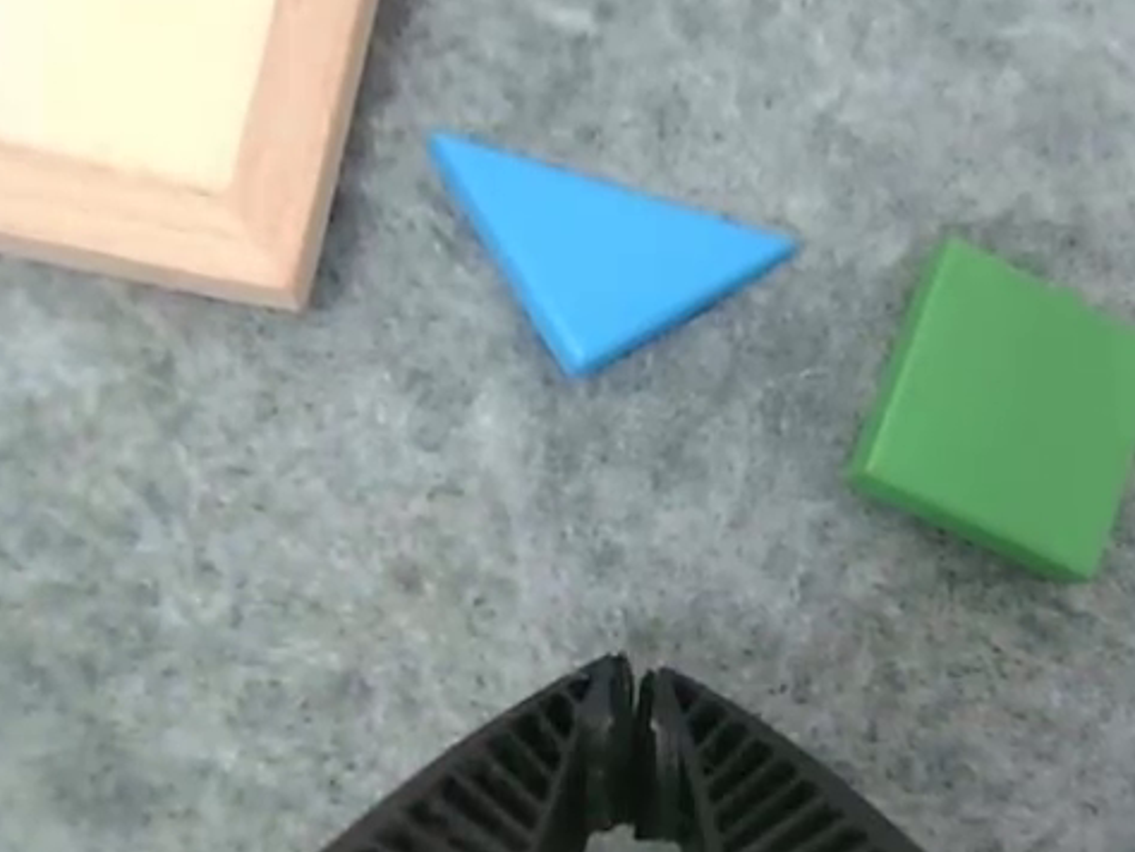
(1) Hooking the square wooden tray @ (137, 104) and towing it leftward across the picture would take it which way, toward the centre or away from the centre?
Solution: Away from the centre
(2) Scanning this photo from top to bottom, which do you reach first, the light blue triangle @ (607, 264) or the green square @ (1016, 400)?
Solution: The light blue triangle
